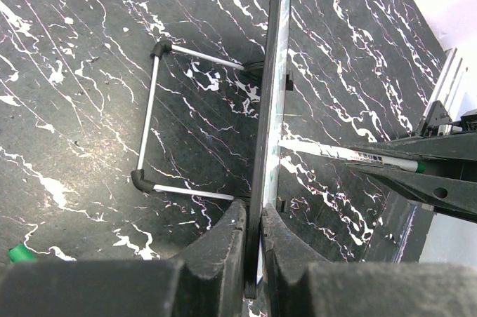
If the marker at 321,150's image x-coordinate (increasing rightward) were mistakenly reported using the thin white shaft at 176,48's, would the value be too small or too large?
too small

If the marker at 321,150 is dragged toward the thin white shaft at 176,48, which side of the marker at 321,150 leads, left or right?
left

